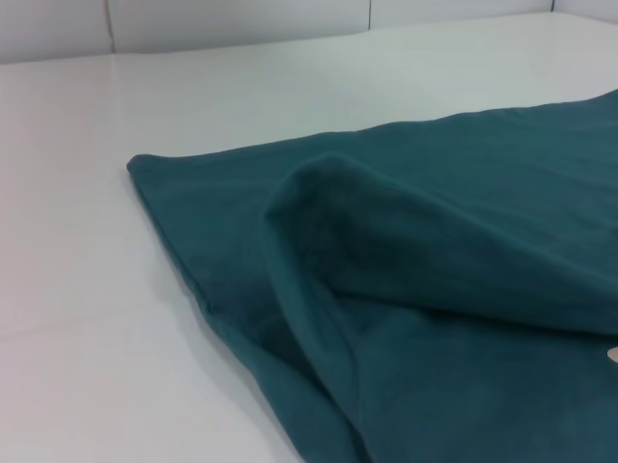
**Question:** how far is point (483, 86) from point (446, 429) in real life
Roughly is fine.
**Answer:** Somewhere around 53 cm.

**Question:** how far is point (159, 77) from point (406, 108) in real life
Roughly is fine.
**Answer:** Somewhere around 31 cm.

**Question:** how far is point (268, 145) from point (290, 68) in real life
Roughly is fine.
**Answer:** Somewhere around 26 cm.

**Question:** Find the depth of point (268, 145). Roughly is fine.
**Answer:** I'd say 54 cm.

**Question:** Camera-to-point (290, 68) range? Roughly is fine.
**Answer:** Depth: 76 cm.

